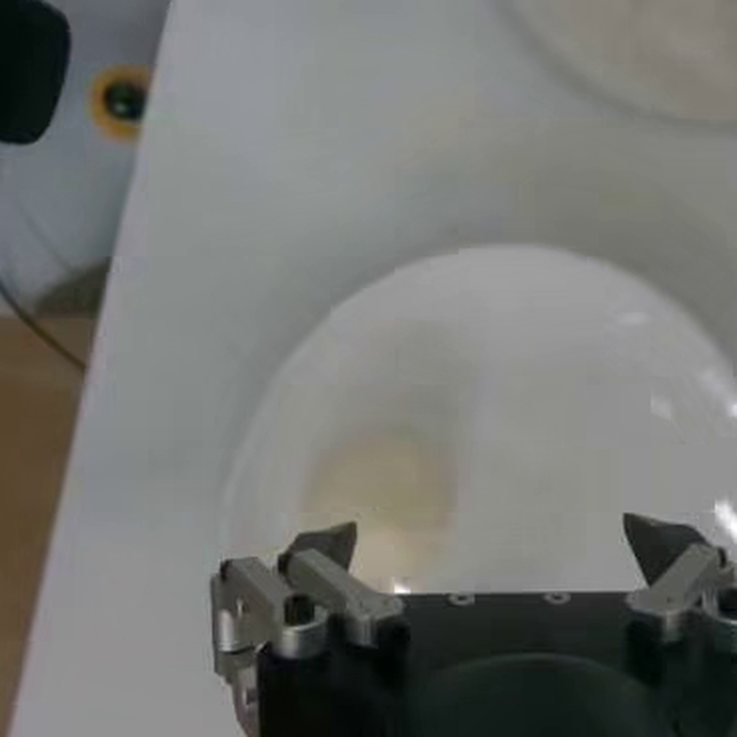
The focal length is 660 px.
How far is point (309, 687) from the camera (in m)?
0.136
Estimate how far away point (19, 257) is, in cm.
80.8
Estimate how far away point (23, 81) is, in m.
0.755
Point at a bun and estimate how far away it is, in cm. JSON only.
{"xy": [389, 491], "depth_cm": 36.4}
